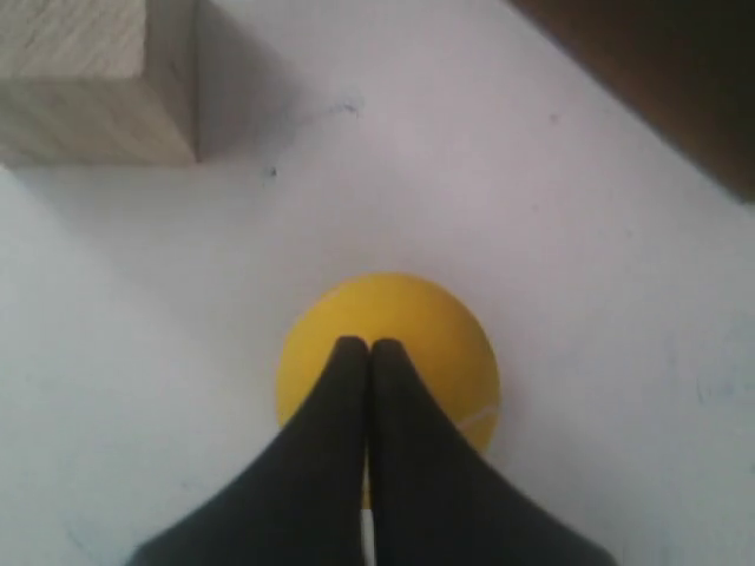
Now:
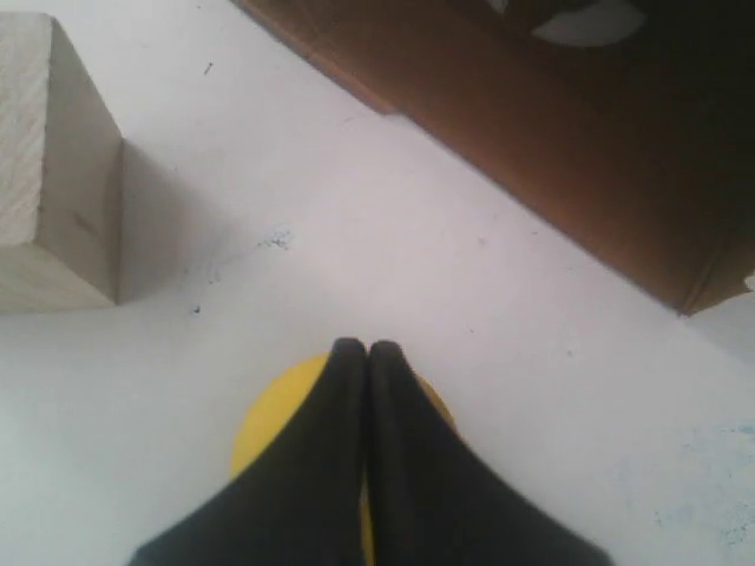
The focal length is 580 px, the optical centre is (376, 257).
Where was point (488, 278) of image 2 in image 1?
[559, 157]
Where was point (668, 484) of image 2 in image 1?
[714, 360]
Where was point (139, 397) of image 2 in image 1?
[220, 249]
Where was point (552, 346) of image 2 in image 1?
[616, 226]
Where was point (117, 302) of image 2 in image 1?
[197, 157]
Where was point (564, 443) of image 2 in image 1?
[618, 317]
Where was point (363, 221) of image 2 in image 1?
[436, 91]
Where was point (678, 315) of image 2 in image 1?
[742, 202]
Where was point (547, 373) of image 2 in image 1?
[609, 251]
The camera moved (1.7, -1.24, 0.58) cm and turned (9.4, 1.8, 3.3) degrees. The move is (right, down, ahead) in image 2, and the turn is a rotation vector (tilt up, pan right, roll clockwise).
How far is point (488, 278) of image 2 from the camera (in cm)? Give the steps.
In image 1: (559, 157)
Lens distortion: small
Without the rotation = (559, 157) rotated by (-9.4, -1.8, -3.3) degrees = (533, 244)
Disparity in x = 533 - 488 = 45 px
Pixels from centre = 533 - 376 = 157 px
Depth = (focal length · move right - pixels from centre · move ahead) / disparity = (580 · 1.7 - 157 · 0.58) / 45 = (986 - 91.06) / 45 = 894.94 / 45 = 19.9 cm
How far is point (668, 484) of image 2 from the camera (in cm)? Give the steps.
In image 1: (714, 360)
Lens distortion: small
Without the rotation = (714, 360) rotated by (-9.4, -1.8, -3.3) degrees = (711, 439)
Disparity in y = 439 - 484 = -45 px
Pixels from centre = 439 - 257 = 182 px
Depth = (focal length · move down - pixels from centre · move ahead) / disparity = (580 · (-1.24) - 182 · 0.58) / (-45) = (-719.2 - 105.56) / (-45) = -824.76 / (-45) = 18.3 cm
